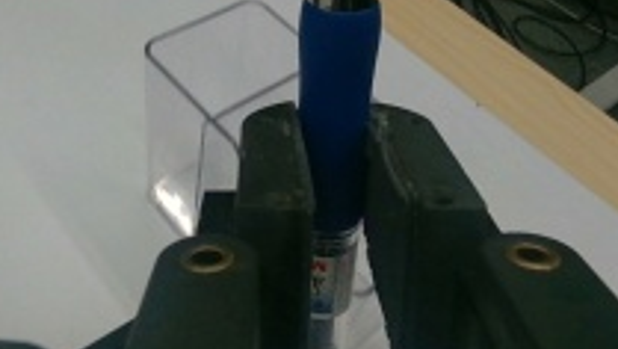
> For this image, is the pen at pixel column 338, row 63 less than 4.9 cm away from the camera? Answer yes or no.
no
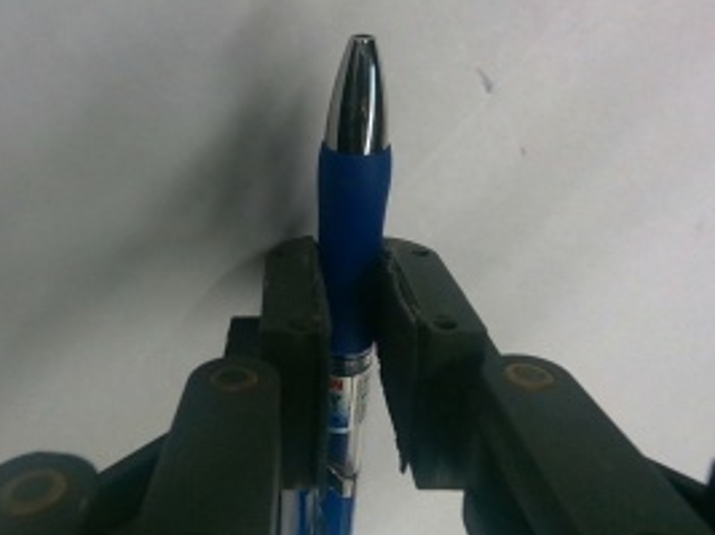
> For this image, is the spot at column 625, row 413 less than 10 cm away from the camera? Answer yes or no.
no
